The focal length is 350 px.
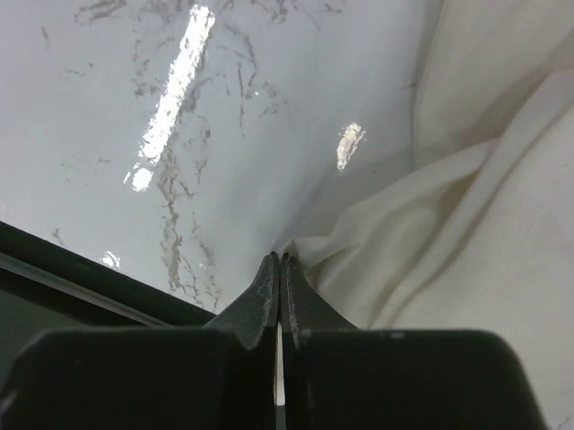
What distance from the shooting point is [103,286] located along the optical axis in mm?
160

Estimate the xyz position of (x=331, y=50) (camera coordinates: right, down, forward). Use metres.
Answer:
(0.016, -0.058, 0.121)

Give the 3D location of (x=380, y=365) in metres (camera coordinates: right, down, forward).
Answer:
(0.009, 0.014, 0.032)

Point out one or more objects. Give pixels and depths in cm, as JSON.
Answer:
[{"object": "t-shirt", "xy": [466, 224], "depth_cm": 13.9}]

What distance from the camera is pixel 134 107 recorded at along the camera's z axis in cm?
12.9

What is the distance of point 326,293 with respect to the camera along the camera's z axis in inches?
6.09

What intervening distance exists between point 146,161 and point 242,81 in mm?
49

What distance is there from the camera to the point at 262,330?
76 millimetres

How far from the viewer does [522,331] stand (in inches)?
6.16

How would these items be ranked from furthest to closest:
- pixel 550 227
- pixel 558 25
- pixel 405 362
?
pixel 550 227 > pixel 558 25 > pixel 405 362

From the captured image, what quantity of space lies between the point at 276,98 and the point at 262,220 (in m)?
0.049

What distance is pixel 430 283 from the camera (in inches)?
5.88

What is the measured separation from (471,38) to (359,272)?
0.096 metres

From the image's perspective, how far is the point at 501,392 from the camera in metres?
0.030

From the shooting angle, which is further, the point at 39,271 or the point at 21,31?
the point at 39,271

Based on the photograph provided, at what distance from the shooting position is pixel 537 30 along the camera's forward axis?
118 mm

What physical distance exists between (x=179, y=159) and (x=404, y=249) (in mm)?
98

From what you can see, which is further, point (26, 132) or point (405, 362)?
point (26, 132)
